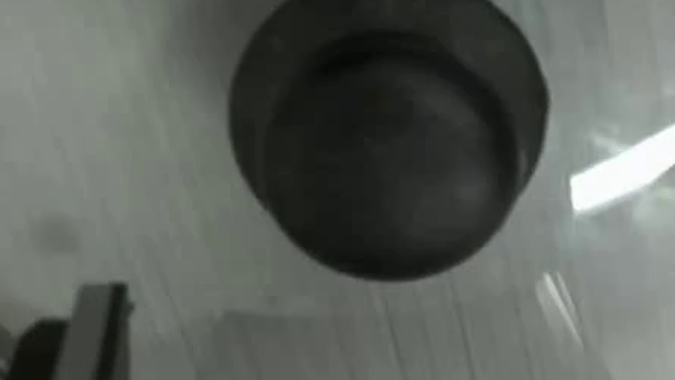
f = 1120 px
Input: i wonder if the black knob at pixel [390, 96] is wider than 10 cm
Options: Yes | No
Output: No
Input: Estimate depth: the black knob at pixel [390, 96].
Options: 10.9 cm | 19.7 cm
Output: 19.7 cm
